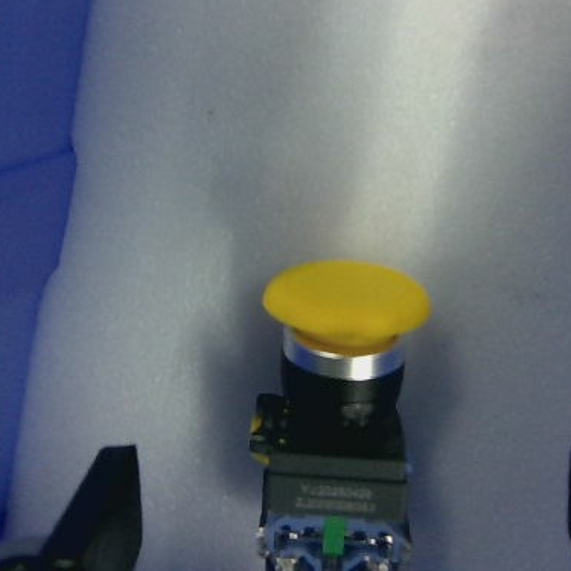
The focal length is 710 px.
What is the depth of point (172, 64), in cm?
18.1
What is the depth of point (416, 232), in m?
0.18
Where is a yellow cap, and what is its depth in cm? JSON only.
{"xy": [347, 305], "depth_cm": 16.7}
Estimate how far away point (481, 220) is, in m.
0.18
